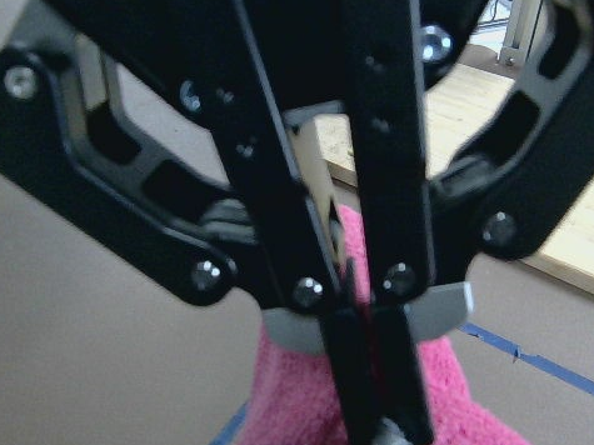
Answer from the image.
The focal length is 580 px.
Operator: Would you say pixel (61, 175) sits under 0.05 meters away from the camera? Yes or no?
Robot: No.
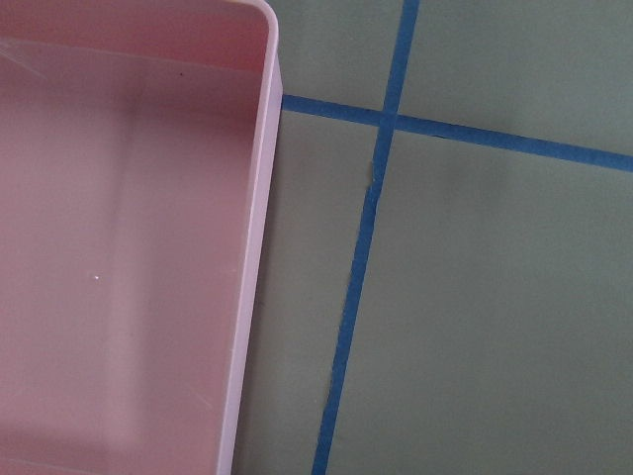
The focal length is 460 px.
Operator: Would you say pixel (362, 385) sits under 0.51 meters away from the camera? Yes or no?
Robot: Yes.
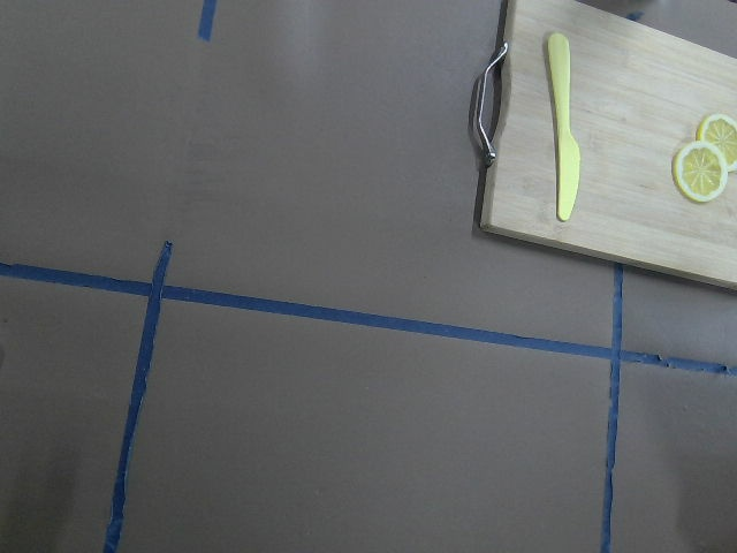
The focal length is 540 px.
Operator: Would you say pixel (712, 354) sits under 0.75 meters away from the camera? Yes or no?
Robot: Yes.
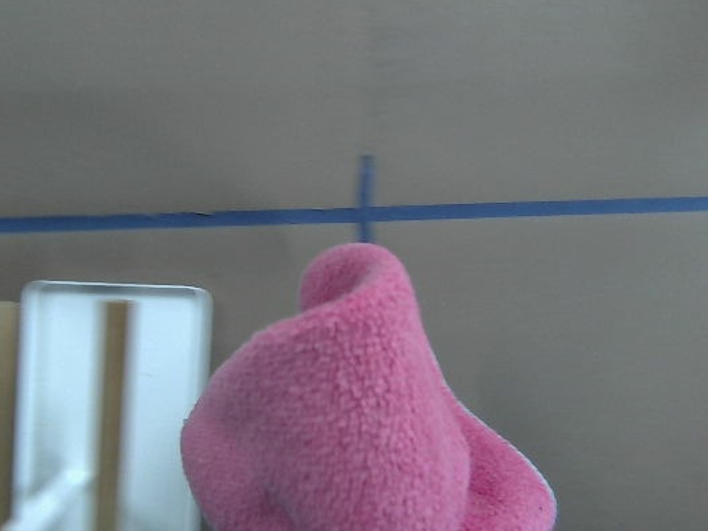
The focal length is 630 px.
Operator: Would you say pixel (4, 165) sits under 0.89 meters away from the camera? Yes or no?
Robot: Yes.
